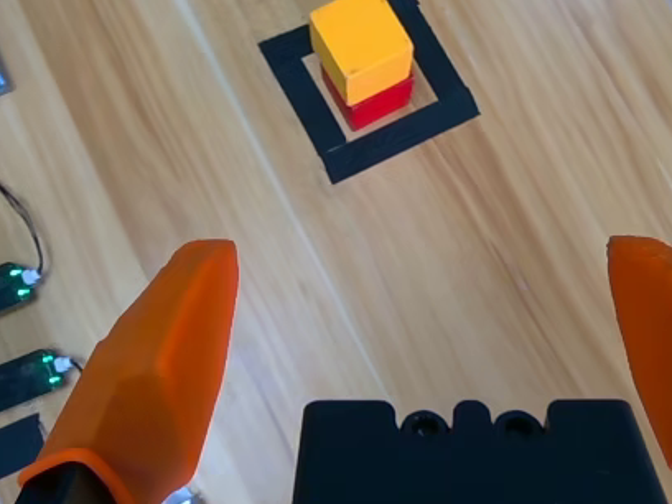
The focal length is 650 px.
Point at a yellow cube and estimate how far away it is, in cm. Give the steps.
Location: (363, 46)
Opposite edges: (338, 0), (385, 87)
Apparent span = sqrt((385 - 338)^2 + (87 - 0)^2) = 99 px
Physical span: about 5.0 cm
Distance from the camera = focal length * physical span / apparent span = 650 * 5.0 / 99 = 32.8 cm
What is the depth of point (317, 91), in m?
0.40
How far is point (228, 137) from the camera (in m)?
0.39
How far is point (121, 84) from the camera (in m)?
0.39
